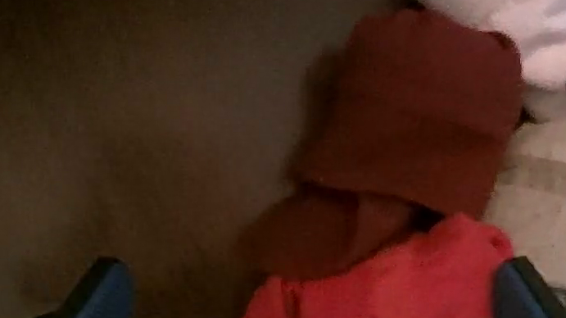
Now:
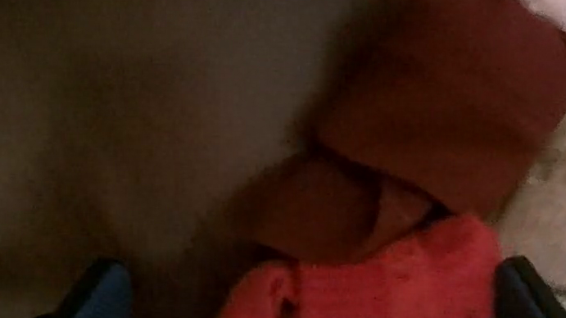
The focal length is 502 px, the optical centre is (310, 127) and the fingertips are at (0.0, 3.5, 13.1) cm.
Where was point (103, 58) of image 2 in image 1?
[112, 101]
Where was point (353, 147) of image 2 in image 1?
[327, 173]
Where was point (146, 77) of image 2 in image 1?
[149, 127]
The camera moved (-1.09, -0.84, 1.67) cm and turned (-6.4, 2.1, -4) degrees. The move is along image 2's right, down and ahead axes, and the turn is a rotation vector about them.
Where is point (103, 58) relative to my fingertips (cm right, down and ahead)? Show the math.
Match in image 1: (112, 101)
Lens distortion: too large to triangulate
Depth ≈ 11.1 cm
Right of the camera ≈ -4.9 cm
Down from the camera ≈ -1.6 cm
From the fingertips = (right, down, depth) - fingertips = (-4.9, -1.6, 11.1) - (0.0, 3.5, 13.1) = (-4.9, -5.1, -2.0) cm
Between the fingers? no
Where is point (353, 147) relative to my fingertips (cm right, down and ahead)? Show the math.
Match in image 1: (327, 173)
Lens distortion: small
Corrected for the turn = (327, 173) rotated by (6.4, -2.1, 4) degrees = (307, 117)
Shift in x = 307 - 353 = -46 px
Pixels from centre = 307 - 310 = -3 px
Depth = (focal length · move right - pixels from centre · move ahead) / shift = (502 · (-1.09) - (-3) · 1.67) / (-46) = (-547.18 - (-5.01)) / (-46) = -542.17 / (-46) = 11.8 cm
Right of the camera = (x - centre x) · depth / focal length = (353 - 310) · 11.8 / 502 = 1.0 cm
Down from the camera = (y - centre y) · depth / focal length = (147 - 127) · 11.8 / 502 = 0.5 cm
From the fingertips = (right, down, depth) - fingertips = (1.0, 0.5, 11.8) - (0.0, 3.5, 13.1) = (1.0, -3.0, -1.3) cm
Between the fingers? no
